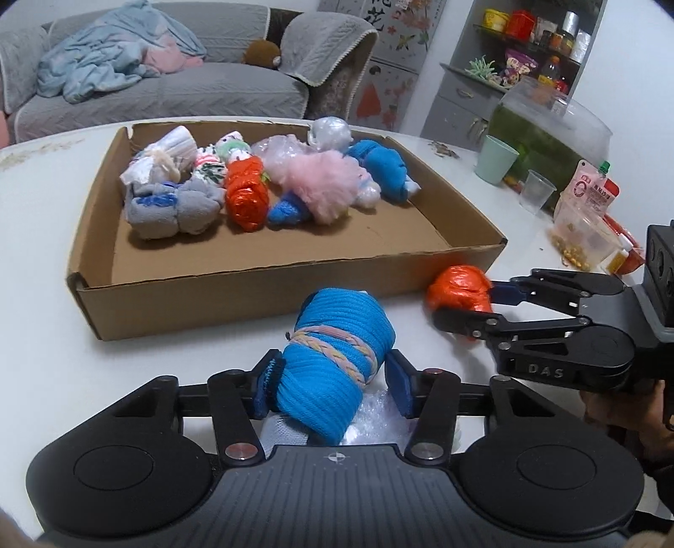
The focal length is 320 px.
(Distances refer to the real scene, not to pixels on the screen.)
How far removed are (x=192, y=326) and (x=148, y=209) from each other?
86 millimetres

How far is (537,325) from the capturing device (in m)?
0.161

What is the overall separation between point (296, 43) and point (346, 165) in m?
1.254

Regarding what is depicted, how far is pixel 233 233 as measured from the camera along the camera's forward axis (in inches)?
9.07

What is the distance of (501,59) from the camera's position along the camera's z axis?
41.86 inches

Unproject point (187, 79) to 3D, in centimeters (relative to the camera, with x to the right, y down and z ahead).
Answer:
(-55.2, -76.7, 89.1)

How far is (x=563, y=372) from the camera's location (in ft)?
0.419

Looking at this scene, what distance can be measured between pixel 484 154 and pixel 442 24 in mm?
1344

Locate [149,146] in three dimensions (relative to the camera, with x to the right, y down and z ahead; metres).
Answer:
(-0.179, -0.134, 0.243)

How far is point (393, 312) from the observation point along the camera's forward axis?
8.77 inches

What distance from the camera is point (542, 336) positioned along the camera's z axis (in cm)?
15.7

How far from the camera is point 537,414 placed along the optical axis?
72mm

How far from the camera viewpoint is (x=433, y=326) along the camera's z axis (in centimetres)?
22.4

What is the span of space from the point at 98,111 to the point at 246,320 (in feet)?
3.471

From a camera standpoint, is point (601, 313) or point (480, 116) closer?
point (601, 313)

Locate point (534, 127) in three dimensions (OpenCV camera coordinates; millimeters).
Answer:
(404, -323, 493)

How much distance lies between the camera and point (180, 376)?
0.147 m

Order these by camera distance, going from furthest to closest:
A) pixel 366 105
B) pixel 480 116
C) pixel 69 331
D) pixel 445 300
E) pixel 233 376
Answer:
pixel 366 105 → pixel 480 116 → pixel 445 300 → pixel 69 331 → pixel 233 376

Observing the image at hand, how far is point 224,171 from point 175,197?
2.74 inches

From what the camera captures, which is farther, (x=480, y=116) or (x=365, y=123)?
(x=365, y=123)

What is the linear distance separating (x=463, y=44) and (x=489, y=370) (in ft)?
5.460

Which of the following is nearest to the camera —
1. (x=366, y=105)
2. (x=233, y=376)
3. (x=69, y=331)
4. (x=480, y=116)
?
(x=233, y=376)

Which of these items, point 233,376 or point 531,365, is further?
point 531,365
